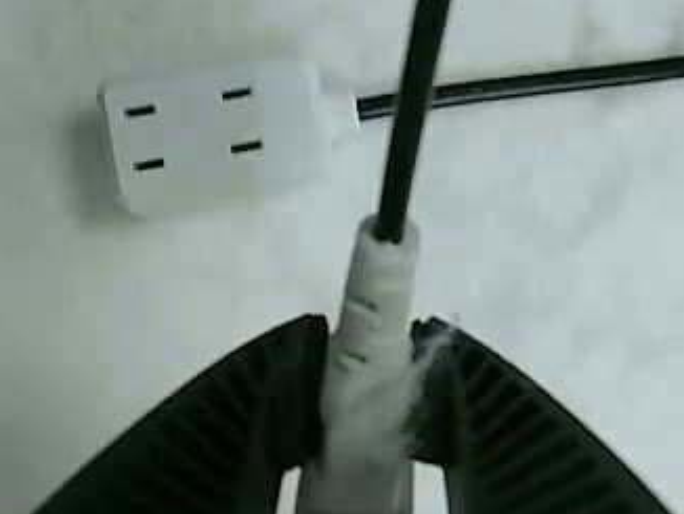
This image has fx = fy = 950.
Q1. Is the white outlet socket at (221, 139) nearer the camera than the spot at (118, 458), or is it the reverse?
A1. The spot at (118, 458).

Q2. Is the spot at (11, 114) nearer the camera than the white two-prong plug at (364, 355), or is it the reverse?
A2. The white two-prong plug at (364, 355).

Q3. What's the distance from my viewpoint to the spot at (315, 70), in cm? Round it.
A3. 23 centimetres.

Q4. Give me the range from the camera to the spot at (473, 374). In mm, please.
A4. 126 millimetres.

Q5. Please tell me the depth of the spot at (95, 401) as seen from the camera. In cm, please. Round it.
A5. 23 centimetres.

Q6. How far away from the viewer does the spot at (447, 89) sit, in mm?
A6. 223 millimetres.

